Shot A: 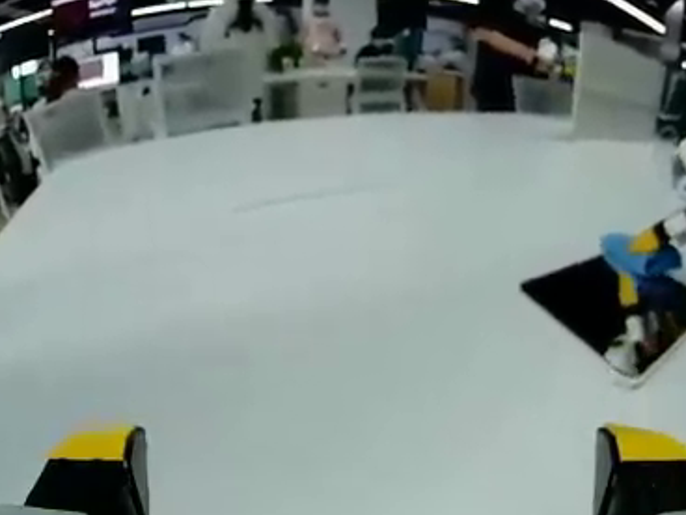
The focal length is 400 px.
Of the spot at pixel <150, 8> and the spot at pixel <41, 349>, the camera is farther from the spot at pixel <150, 8>.
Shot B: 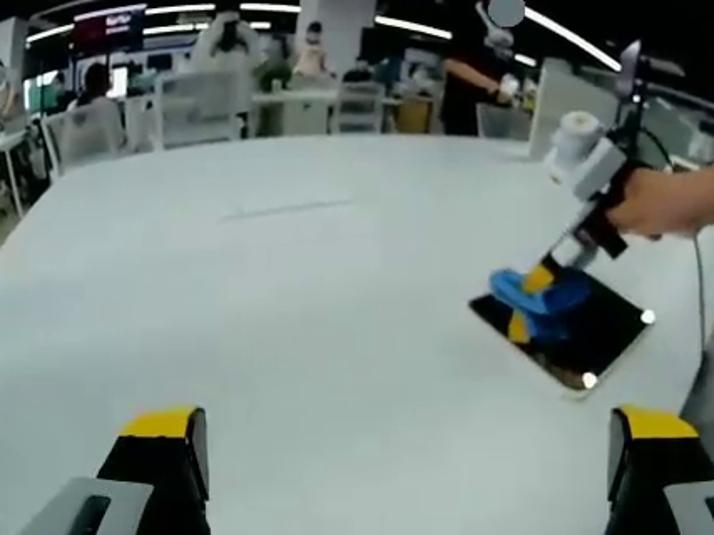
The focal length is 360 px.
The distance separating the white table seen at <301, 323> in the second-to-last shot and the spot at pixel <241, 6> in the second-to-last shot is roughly 237.8 centimeters.
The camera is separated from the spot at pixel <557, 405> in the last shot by 25.1 centimeters.
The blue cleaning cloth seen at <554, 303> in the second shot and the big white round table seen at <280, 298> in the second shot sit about 29.4 centimeters from each other.
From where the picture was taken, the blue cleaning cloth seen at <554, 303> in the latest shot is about 33.7 centimeters away.
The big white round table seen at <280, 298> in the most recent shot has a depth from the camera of 36.9 centimeters.
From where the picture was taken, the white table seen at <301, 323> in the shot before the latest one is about 33.8 centimeters away.
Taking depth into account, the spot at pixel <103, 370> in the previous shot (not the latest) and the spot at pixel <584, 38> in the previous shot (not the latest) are 138.9 centimeters apart.
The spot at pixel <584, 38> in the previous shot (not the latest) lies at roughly 92.3 centimeters from the camera.
